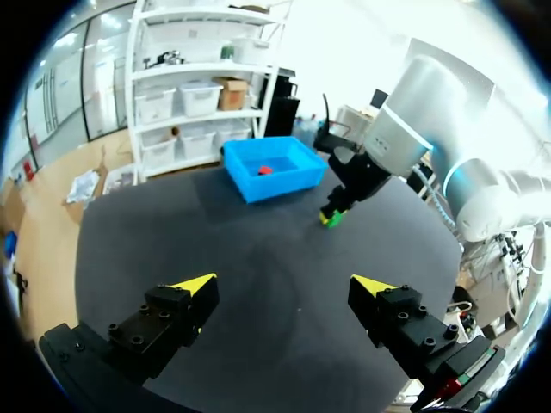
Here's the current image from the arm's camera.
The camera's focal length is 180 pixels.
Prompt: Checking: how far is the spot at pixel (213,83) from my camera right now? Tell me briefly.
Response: Looks like 111.4 centimeters.

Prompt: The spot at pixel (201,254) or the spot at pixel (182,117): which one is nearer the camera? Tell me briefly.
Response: Looks like the spot at pixel (201,254).

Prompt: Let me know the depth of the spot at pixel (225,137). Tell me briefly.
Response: That's 142.5 centimeters.

